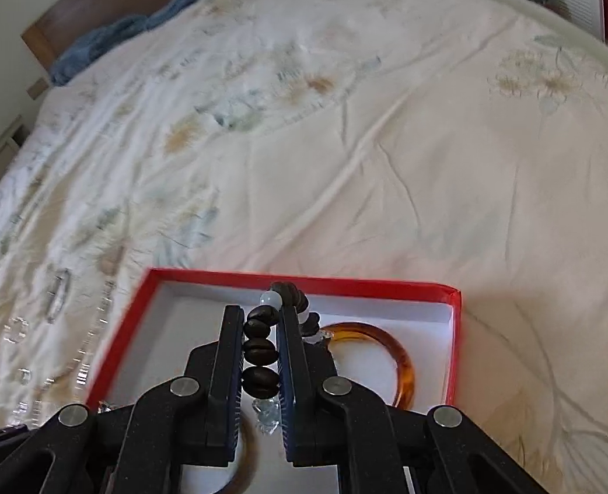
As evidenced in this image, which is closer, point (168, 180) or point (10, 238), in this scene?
point (168, 180)

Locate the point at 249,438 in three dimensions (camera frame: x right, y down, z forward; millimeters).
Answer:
(-28, 110, 184)

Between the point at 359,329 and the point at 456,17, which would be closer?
the point at 359,329

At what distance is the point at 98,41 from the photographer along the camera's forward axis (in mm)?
1114

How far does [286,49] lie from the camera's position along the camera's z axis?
0.531 meters

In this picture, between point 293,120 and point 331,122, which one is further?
point 293,120

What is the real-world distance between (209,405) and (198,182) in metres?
0.312

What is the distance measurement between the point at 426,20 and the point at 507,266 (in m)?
0.407

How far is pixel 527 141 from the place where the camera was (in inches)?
8.41

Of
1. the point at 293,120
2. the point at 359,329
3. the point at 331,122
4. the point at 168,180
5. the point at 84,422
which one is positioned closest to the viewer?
the point at 84,422

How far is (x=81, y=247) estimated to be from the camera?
378 millimetres

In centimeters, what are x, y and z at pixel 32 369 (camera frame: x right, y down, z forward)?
(-29.0, 14.2, 29.5)

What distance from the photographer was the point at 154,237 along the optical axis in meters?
0.327

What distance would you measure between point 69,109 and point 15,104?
1.084 metres

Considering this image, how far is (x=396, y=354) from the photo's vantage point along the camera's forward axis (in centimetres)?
17.8

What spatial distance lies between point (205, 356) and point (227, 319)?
0.062 feet

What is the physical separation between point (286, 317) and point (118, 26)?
1601mm

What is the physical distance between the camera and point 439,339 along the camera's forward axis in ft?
0.576

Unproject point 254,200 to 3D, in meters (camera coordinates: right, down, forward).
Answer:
(-0.041, -0.039, 0.297)

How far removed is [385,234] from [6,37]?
90.52 inches

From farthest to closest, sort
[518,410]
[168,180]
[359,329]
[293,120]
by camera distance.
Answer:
[168,180] > [293,120] > [359,329] > [518,410]

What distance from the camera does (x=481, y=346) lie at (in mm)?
167

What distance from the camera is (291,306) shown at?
121mm
